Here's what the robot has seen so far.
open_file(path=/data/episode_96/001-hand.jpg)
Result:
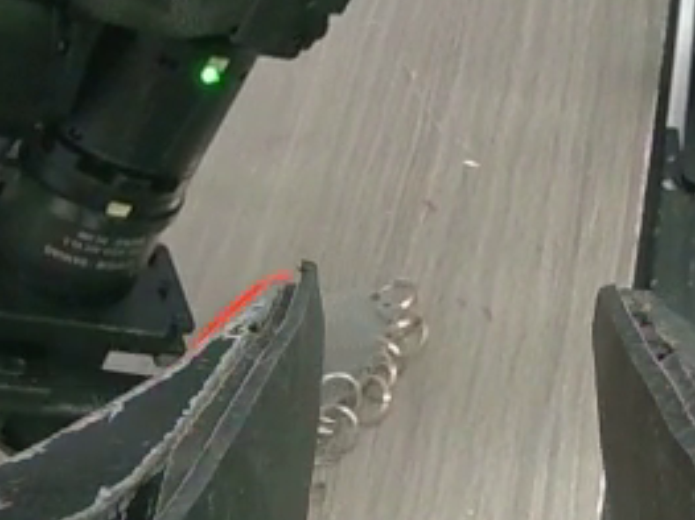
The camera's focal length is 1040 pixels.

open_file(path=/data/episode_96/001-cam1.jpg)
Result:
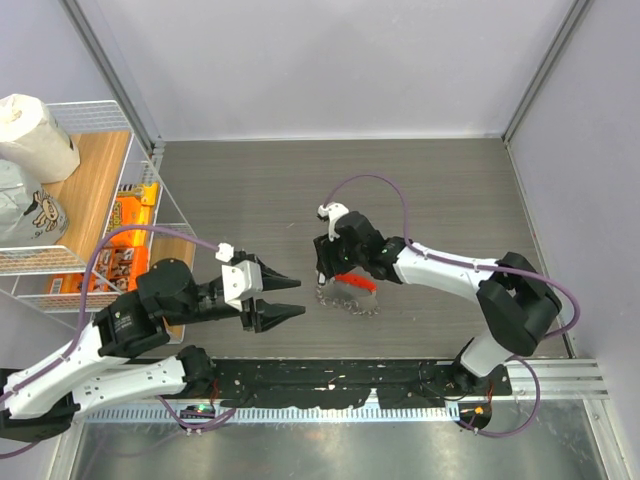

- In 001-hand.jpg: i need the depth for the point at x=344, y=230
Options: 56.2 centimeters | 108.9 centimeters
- 56.2 centimeters
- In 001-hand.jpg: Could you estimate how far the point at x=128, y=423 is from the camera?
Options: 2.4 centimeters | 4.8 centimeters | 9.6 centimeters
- 9.6 centimeters
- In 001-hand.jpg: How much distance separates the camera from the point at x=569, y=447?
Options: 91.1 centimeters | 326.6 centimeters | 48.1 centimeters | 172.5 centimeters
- 48.1 centimeters
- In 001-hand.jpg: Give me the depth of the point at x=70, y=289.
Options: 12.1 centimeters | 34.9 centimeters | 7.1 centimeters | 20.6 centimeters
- 34.9 centimeters
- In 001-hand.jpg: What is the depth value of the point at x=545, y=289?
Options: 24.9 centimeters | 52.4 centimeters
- 52.4 centimeters
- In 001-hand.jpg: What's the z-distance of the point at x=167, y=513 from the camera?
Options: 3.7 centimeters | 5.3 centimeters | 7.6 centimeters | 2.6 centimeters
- 7.6 centimeters
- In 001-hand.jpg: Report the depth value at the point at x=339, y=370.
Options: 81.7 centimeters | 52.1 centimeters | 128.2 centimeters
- 52.1 centimeters
